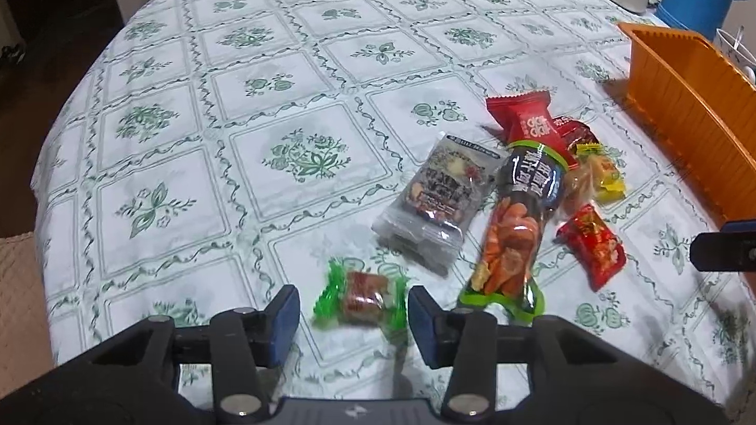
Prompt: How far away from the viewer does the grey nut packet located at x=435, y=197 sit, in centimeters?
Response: The depth is 19.9 cm.

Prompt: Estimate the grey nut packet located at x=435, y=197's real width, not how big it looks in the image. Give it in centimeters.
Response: 3.9 cm

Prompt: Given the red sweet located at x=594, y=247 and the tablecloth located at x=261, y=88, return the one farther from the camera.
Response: Probably the tablecloth.

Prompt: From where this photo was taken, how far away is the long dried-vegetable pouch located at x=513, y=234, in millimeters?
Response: 181 mm.

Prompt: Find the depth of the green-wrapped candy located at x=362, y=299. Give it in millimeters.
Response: About 173 mm from the camera.

